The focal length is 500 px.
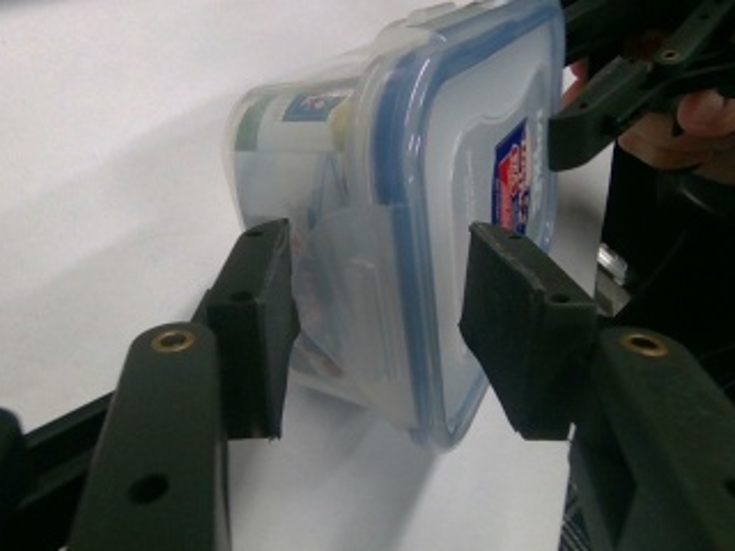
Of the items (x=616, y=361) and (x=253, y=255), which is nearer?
(x=616, y=361)

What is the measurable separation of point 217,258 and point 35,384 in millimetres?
60

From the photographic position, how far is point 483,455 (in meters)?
0.17

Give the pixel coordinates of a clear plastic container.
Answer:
(412, 196)

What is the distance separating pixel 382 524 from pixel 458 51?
0.384ft

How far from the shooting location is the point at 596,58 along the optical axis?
8.57 inches

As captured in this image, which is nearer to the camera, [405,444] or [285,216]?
[285,216]

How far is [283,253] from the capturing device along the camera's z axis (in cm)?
10.0

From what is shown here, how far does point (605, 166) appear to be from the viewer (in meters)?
0.35

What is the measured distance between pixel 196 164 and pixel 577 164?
0.13 metres

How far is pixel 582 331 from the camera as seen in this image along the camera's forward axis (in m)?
0.08

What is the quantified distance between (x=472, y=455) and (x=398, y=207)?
10.4 centimetres

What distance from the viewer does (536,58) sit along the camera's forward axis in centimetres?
14.8

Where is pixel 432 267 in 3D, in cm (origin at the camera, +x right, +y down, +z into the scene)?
(1.3, -0.2, 10.2)

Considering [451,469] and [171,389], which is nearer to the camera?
[171,389]

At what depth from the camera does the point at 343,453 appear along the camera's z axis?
138 mm

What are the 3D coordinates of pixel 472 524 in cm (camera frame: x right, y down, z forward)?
(3.1, 7.4, 14.8)

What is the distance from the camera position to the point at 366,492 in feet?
0.44
